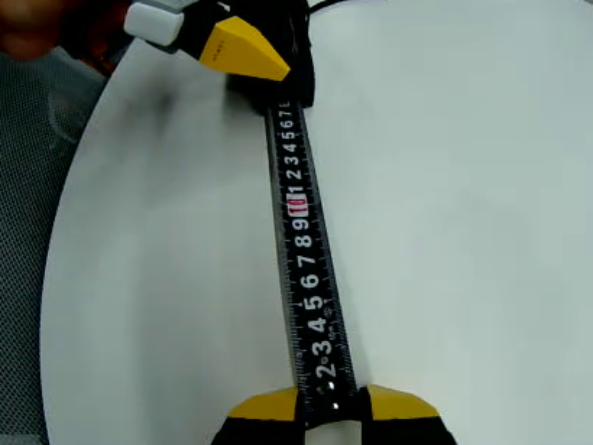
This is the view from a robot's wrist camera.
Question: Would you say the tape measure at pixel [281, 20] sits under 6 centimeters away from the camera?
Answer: No.

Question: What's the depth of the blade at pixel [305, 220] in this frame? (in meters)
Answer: Estimated at 0.140 meters.

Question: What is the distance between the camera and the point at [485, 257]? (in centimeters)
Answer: Somewhere near 13.3 centimeters.

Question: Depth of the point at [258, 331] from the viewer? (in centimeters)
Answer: It's 13.6 centimeters away.

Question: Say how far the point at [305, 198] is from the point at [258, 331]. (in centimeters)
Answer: Looks like 6.7 centimeters.

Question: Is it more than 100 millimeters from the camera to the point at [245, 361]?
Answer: Yes.

